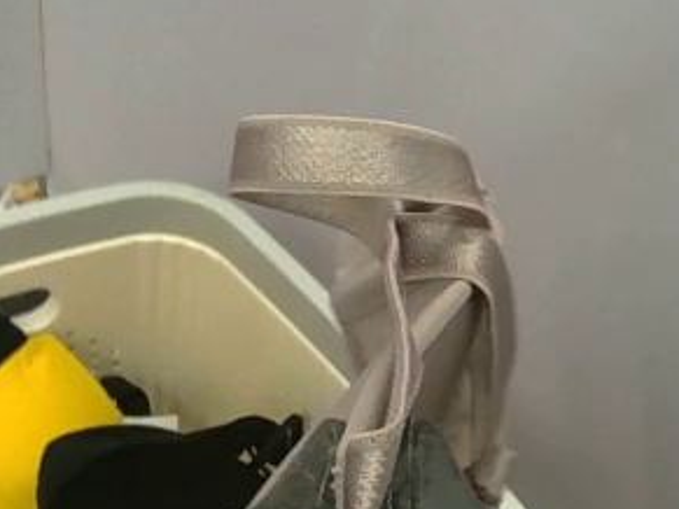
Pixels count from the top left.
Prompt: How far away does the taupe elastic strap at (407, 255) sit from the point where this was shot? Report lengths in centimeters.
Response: roughly 16.5 cm

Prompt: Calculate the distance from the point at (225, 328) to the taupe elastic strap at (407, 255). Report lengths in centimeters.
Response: roughly 30.5 cm

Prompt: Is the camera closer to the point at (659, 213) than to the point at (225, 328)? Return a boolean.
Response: true

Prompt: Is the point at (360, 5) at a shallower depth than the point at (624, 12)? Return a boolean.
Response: false

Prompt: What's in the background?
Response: A plain grey wall

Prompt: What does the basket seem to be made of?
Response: It seems to be made of molded plastic.

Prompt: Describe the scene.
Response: A gripper at the bottom of the view holds up a looped, shiny taupe strap in front of a plain grey wall. To the left is a light-coloured basket or bin with a rounded rim. Inside it are black items and something bright yellow.

